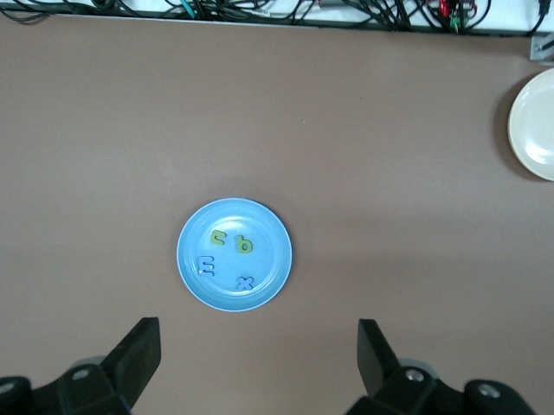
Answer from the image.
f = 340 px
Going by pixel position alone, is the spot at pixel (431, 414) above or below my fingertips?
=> below
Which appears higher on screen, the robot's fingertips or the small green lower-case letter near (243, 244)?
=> the small green lower-case letter near (243, 244)
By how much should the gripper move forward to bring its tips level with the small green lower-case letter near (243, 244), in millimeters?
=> 436
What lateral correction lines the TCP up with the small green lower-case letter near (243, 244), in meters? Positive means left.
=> 0.055
